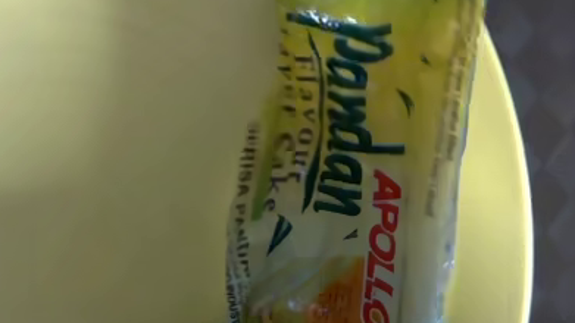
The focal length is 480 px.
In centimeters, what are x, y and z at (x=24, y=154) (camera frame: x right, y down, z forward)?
(-5.3, -0.1, 9.1)

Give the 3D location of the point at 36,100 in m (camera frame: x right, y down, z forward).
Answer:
(-0.051, -0.012, 0.092)

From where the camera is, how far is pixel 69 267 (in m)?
0.093

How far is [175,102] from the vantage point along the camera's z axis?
0.104 metres

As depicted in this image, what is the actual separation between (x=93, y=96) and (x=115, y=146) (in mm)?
11

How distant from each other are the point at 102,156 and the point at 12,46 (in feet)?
0.092

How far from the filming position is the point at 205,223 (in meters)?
0.103

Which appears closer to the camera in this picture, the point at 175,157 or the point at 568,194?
the point at 175,157

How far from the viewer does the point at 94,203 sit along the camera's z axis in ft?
0.315

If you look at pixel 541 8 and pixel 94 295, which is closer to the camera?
pixel 94 295

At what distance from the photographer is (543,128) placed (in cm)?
13.9

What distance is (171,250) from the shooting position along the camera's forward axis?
0.100 metres

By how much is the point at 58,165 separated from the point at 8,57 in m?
0.023

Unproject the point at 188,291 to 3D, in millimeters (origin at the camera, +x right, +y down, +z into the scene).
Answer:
(-21, 28, 101)

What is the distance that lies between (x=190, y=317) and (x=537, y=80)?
11.2cm

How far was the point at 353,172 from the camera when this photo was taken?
102 millimetres

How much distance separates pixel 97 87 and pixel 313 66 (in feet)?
0.152

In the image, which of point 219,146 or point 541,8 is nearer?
point 219,146

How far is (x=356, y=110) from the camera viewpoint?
0.103m

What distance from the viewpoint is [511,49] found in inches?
5.40
